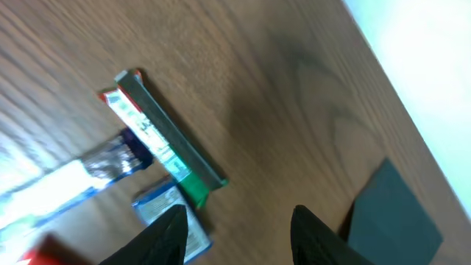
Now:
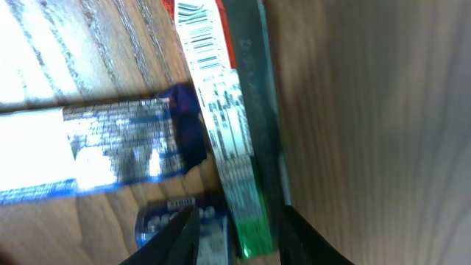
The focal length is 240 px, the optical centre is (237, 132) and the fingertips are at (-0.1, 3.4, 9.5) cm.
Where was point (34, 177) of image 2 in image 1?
[75, 191]
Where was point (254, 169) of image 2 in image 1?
[174, 150]
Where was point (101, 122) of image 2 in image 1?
[97, 157]
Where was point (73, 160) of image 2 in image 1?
[91, 177]
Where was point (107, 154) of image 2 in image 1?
[103, 170]
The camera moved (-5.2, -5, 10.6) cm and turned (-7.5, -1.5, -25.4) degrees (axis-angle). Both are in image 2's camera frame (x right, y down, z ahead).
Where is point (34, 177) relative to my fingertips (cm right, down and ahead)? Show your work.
Same point in image 1: (75, 191)
Lens distortion: small
Corrected for the turn = (75, 191) rotated by (7.5, 1.5, 25.4) degrees = (82, 87)
Shift in y = 87 − 177 = -90 px
Pixels from centre = 87 − 132 = -45 px
Depth = (focal length × move down − pixels from centre × move ahead) ÷ shift = (240 × (-5) − (-45) × 10.6) ÷ (-90) = (-1200 − (-477)) ÷ (-90) = -723 ÷ (-90) = 8.0 cm
Right of the camera = (x − centre x) × depth ÷ focal length = (34 − 237) × 8.0 ÷ 240 = -6.8 cm
Down from the camera = (y − centre y) × depth ÷ focal length = (177 − 132) × 8.0 ÷ 240 = 1.5 cm
From the fingertips = (right, down, depth) − fingertips = (-6.8, 1.5, 8.0) − (-0.1, 3.4, 9.5) = (-6.7, -1.9, -1.5) cm
Between the fingers? no
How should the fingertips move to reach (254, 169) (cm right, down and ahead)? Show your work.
Same point in image 1: (174, 150)
Lens distortion: small
Corrected for the turn = (174, 150) rotated by (7.5, 1.5, 25.4) degrees = (185, 92)
Shift in y = 92 − 169 = -77 px
Pixels from centre = 92 − 132 = -40 px
Depth = (focal length × move down − pixels from centre × move ahead) ÷ shift = (240 × (-5) − (-40) × 10.6) ÷ (-77) = (-1200 − (-424)) ÷ (-77) = -776 ÷ (-77) = 10.1 cm
Right of the camera = (x − centre x) × depth ÷ focal length = (254 − 237) × 10.1 ÷ 240 = 0.7 cm
Down from the camera = (y − centre y) × depth ÷ focal length = (169 − 132) × 10.1 ÷ 240 = 1.6 cm
From the fingertips = (right, down, depth) − fingertips = (0.7, 1.6, 10.1) − (-0.1, 3.4, 9.5) = (0.8, -1.8, 0.6) cm
Between the fingers? maybe
